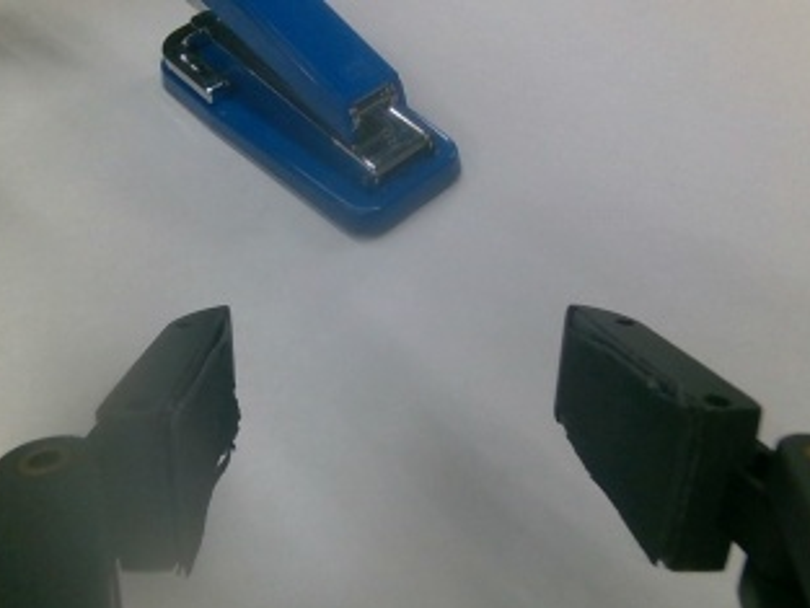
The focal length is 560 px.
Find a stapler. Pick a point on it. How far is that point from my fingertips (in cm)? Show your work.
Where the fingertips would meet: at (389, 353), depth ≈ 11.2 cm
Stapler: at (273, 71), depth ≈ 19.5 cm
Forward = object depth - fingertip depth = 19.5 - 11.2 = 8.3 cm
Right of the fingertips ≈ -3.4 cm
Down from the fingertips ≈ -9.2 cm
Total distance = √(forward² + right² + down²) = √(8.3² + (-3.4)² + (-9.2)²) = 12.8 cm
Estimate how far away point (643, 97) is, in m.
0.205
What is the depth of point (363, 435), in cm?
14.8
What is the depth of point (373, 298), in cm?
17.0
